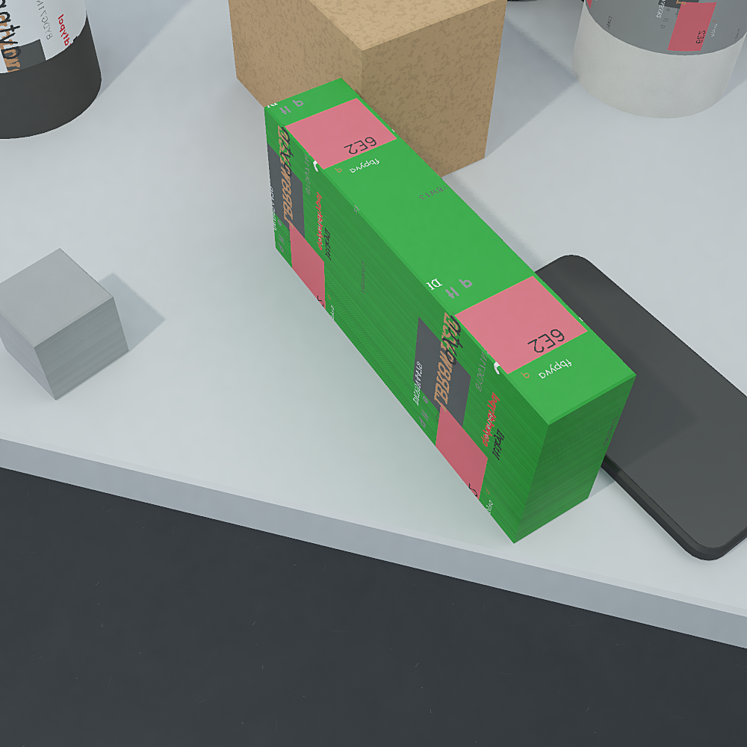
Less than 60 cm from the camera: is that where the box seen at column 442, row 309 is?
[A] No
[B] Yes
B
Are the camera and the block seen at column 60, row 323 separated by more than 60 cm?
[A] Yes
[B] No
B
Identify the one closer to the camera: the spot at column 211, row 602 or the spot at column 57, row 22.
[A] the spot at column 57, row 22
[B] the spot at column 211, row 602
A
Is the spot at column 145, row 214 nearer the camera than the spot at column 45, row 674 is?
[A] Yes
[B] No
A
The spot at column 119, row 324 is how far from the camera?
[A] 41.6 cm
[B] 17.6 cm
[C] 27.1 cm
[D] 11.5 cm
A
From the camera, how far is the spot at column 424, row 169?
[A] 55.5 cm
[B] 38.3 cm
B
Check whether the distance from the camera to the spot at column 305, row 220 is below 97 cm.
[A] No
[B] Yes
B
